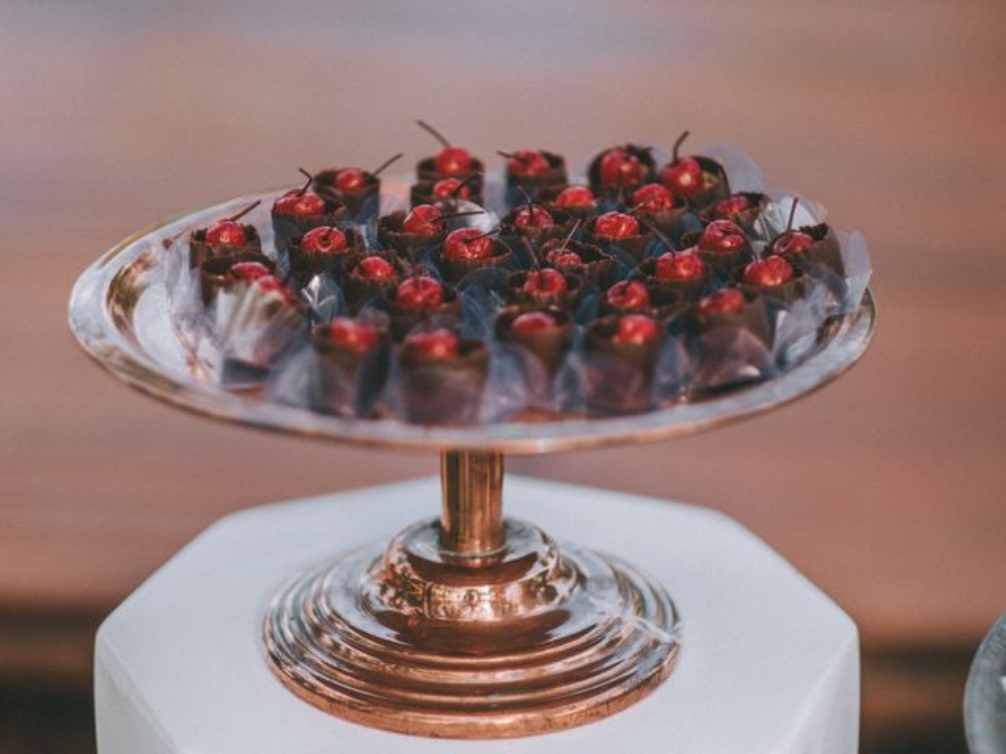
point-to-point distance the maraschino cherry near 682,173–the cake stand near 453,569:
8.6 inches.
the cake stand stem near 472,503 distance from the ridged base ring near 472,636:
2.5 inches.
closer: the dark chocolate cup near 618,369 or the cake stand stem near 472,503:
The dark chocolate cup.
